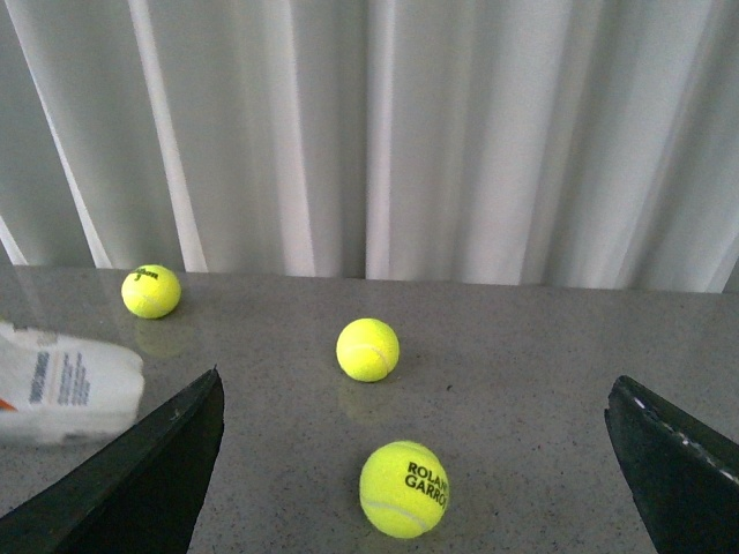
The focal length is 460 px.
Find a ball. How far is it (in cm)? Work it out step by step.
Position in the image: (404, 484)
Opposite edges: (382, 447), (424, 531)
Size in pixels = √((424 - 382)² + (531 - 447)²) = 94 px
Real size ≈ 6.5 cm
Depth = focal length × real size / size in pixels = 460 × 6.5 / 94 = 31.8 cm
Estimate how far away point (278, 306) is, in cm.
63.2
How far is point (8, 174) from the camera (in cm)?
64.1
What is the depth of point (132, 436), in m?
0.076
